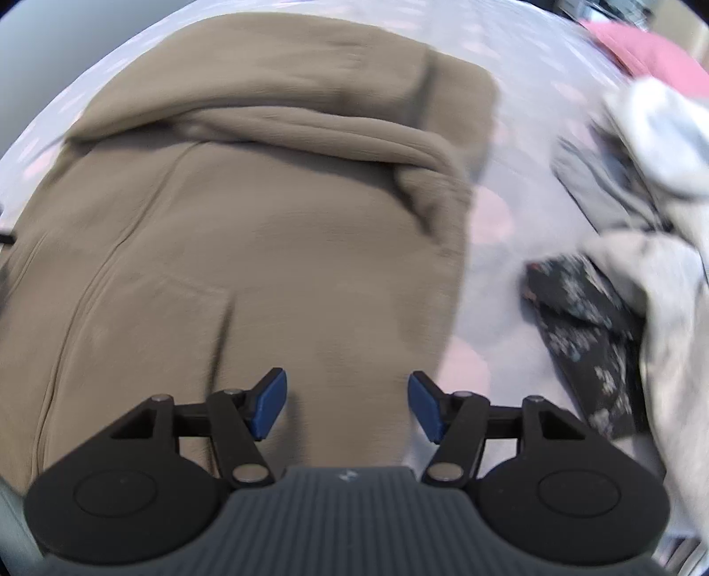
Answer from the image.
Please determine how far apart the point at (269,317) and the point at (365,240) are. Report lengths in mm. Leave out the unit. 82
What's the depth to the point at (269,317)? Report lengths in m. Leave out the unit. 0.204
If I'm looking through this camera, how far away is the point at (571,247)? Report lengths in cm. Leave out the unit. 24.6
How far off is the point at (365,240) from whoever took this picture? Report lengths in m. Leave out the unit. 0.224
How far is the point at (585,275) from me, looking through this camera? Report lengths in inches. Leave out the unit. 7.9
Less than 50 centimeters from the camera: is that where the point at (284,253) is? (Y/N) Y
